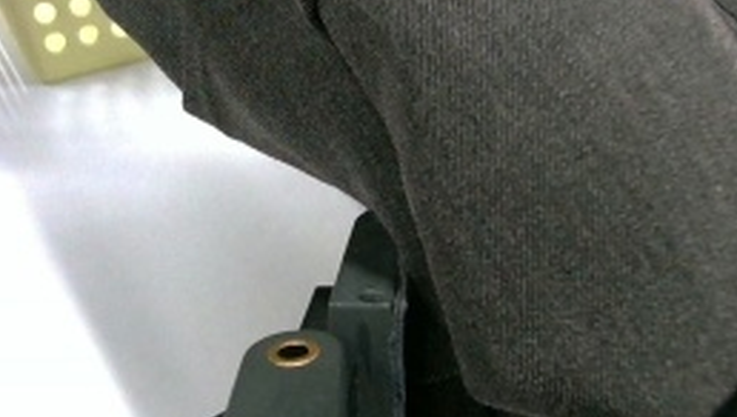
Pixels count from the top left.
[INFO] camera-to-spot at pixel (x=429, y=78) distance (inches): 2.6
[INFO] greater camera distance (the spot at pixel (x=221, y=212), the spot at pixel (x=601, y=47)): spot at pixel (x=221, y=212)
[INFO] d(the spot at pixel (x=441, y=258), the spot at pixel (x=429, y=78)) (inches): 0.8
[INFO] range to the spot at pixel (x=615, y=358) (inches): 2.5
[INFO] distance the spot at pixel (x=601, y=47) to the spot at pixel (x=698, y=69) (inches): 0.4
[INFO] depth to the spot at pixel (x=698, y=69) (inches): 2.5
[INFO] camera-to-spot at pixel (x=441, y=258) distance (inches): 2.8
[INFO] the spot at pixel (x=681, y=7) distance from viewpoint (inches): 2.5
